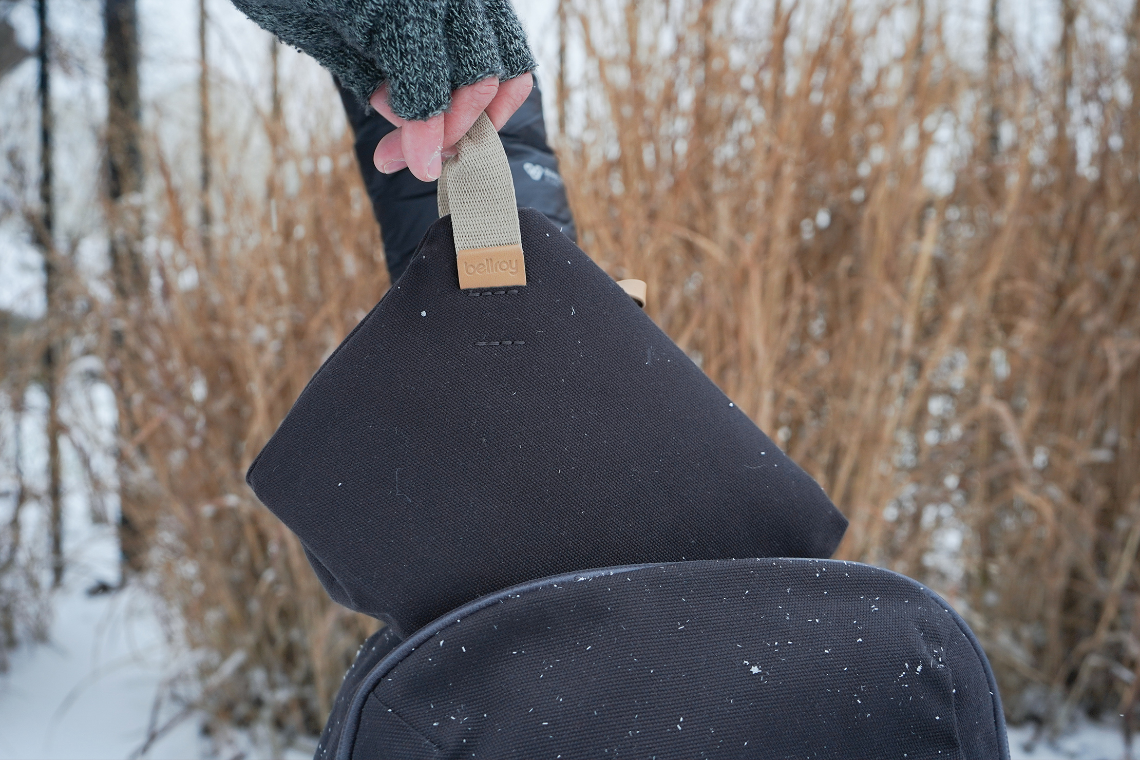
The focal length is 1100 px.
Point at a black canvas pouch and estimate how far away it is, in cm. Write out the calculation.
Location: (520, 436)
Opposite edges: (287, 418), (825, 496)
Size in pixels = √((825 − 287)² + (496 − 418)²) = 544 px
True size ≈ 23.3 cm
Distance = focal length × true size / size in pixels = 1100 × 23.3 / 544 = 47.1 cm
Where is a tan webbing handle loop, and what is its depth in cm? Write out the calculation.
Location: (482, 211)
Opposite edges: (475, 120), (494, 286)
Size in pixels = √((494 − 475)² + (286 − 120)²) = 167 px
True size ≈ 7.3 cm
Distance = focal length × true size / size in pixels = 1100 × 7.3 / 167 = 48.1 cm
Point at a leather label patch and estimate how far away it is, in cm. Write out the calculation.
Location: (491, 267)
Opposite edges: (459, 269), (525, 264)
Size in pixels = √((525 − 459)² + (269 − 264)²) = 66 px
True size ≈ 2.8 cm
Distance = focal length × true size / size in pixels = 1100 × 2.8 / 66 = 46.7 cm
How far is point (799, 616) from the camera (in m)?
0.46
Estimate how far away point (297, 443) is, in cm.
46.4
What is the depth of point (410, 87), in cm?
45.6
